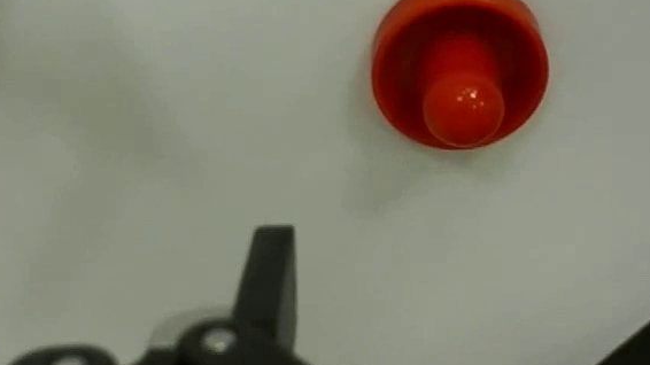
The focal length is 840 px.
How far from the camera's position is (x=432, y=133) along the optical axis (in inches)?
13.87

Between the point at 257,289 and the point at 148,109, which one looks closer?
the point at 257,289

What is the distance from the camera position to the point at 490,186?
394 mm

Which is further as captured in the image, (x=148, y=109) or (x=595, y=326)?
(x=595, y=326)

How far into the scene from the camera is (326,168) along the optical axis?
39.6 centimetres

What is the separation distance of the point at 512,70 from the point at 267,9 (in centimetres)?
10.4

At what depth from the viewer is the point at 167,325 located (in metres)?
0.469

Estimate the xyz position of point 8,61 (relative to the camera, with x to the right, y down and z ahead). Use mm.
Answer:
(-139, -54, 378)

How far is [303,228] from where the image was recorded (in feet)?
1.379

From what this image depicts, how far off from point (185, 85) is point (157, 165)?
0.048 m

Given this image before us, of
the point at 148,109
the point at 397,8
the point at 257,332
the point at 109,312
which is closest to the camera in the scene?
the point at 257,332

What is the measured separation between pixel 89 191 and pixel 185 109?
2.84 inches

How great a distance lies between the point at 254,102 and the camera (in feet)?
1.244

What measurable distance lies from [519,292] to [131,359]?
8.75 inches

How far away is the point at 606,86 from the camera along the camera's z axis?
357 millimetres

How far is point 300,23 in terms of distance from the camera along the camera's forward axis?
0.353 m

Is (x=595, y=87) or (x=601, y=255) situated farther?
(x=601, y=255)

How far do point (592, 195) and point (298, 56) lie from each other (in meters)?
0.153

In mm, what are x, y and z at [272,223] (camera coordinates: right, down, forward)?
(-26, 20, 419)

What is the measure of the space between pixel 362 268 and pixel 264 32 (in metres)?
0.138

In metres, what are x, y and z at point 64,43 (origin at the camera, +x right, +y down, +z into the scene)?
(-0.112, -0.061, 0.370)

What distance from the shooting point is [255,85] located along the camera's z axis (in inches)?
14.70

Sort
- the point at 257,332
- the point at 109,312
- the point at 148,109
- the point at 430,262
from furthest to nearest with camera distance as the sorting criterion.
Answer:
the point at 109,312 > the point at 430,262 > the point at 148,109 > the point at 257,332
